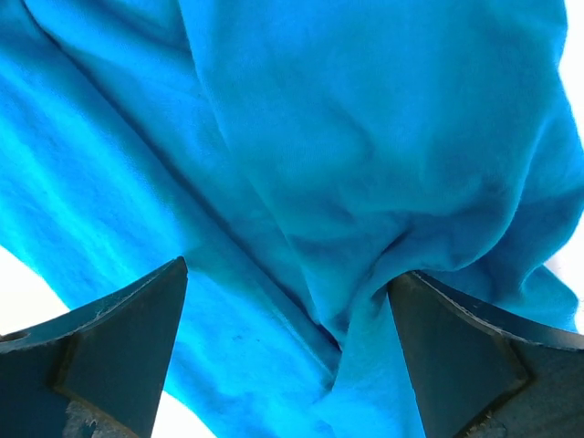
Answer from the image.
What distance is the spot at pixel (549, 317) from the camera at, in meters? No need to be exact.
0.14
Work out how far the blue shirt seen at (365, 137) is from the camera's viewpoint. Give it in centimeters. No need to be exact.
12
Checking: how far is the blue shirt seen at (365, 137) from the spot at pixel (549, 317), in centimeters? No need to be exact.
10
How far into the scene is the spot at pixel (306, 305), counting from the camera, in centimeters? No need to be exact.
16
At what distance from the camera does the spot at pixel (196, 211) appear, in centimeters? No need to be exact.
14
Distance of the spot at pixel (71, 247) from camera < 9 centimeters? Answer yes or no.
no
